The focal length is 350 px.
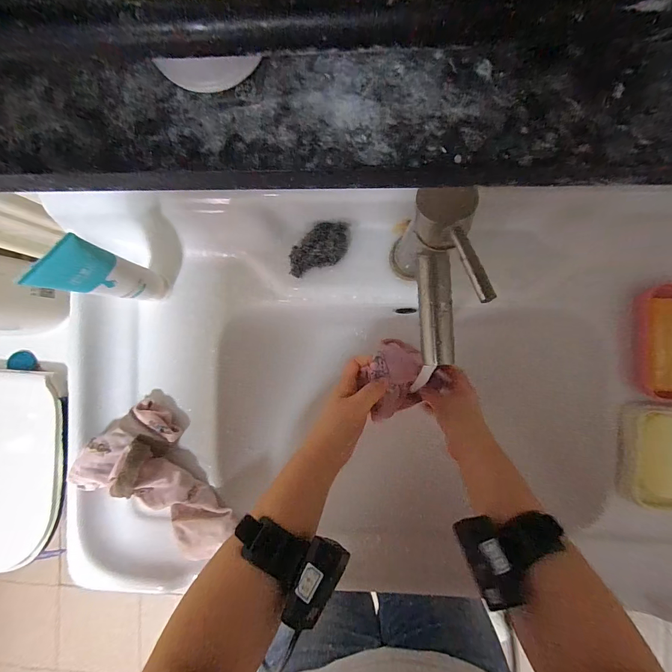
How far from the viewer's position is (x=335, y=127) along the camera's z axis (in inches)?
4.88

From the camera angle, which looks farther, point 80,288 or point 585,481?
point 585,481

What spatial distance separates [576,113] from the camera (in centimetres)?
11.8

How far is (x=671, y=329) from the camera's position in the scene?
1.266 ft

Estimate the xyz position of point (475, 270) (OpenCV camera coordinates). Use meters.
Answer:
(0.098, -0.046, 0.242)

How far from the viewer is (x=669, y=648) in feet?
1.651

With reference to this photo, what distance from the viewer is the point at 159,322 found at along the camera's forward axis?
44.9 centimetres

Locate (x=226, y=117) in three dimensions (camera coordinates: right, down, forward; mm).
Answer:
(-40, -80, 126)

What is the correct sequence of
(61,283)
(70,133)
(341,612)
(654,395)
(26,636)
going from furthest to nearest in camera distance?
(26,636), (341,612), (654,395), (61,283), (70,133)

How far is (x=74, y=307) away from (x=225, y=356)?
17.9 centimetres

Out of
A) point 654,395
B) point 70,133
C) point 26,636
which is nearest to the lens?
point 70,133

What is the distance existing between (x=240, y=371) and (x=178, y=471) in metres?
0.140

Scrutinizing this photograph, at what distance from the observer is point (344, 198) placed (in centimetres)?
39.3

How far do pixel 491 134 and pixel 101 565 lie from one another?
55.7 centimetres

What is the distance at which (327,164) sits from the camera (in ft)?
0.409

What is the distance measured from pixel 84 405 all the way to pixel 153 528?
179 millimetres

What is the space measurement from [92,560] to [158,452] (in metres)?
0.147

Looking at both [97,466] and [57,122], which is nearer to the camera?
[57,122]

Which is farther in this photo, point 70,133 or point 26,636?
point 26,636

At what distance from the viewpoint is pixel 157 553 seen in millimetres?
436

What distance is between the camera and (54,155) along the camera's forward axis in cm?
13.1

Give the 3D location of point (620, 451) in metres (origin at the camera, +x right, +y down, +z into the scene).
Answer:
(0.336, 0.137, 0.409)

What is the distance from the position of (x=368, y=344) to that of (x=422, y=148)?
1.262 feet
